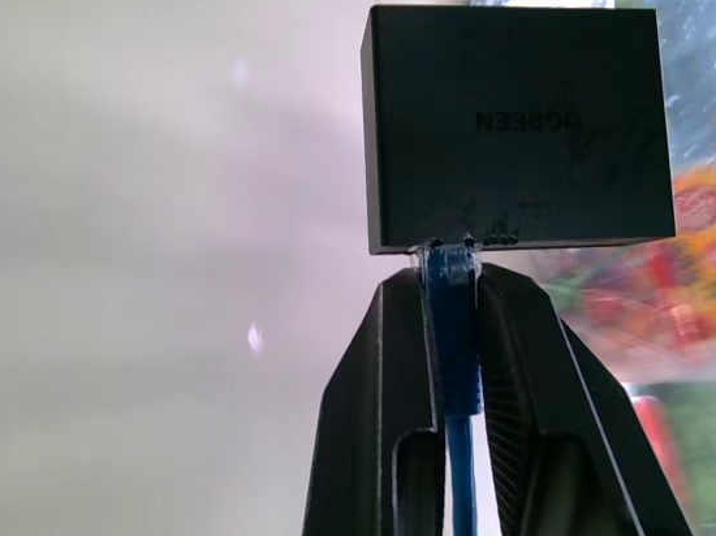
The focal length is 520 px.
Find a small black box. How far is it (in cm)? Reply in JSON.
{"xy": [516, 133], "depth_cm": 9.4}
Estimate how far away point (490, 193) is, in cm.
9.3
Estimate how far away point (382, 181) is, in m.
0.092
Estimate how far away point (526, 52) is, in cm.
9.6
